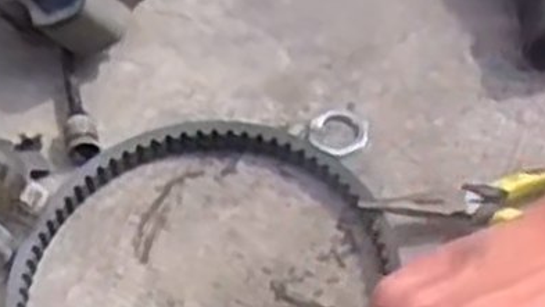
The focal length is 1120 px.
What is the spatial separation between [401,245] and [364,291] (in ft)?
0.115

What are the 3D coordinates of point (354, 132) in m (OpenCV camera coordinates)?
(0.053, -0.013, 0.733)

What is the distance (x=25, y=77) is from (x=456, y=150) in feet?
0.984

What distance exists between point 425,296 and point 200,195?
15.82 inches

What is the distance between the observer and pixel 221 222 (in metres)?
0.690

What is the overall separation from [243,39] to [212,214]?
149 mm

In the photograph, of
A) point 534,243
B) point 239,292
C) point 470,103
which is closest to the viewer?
point 534,243

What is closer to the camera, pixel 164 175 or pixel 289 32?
pixel 164 175

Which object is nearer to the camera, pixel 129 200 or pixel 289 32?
pixel 129 200

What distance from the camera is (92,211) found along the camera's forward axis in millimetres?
699

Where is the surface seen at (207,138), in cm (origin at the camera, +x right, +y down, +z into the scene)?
(-4.2, -1.0, 71.7)

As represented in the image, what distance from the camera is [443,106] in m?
0.740

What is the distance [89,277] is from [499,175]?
25.7 cm

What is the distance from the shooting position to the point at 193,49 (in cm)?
77.8

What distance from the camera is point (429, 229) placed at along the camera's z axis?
664 mm

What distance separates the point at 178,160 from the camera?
28.12 inches

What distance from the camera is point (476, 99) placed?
2.435ft

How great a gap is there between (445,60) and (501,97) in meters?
0.048

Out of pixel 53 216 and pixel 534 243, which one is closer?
pixel 534 243

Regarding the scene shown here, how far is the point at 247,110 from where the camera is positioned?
0.741 meters

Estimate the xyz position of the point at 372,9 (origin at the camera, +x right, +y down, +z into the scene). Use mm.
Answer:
(70, -102, 795)

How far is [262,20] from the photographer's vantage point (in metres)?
0.797

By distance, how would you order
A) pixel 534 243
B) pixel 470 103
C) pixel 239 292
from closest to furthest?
pixel 534 243 < pixel 239 292 < pixel 470 103
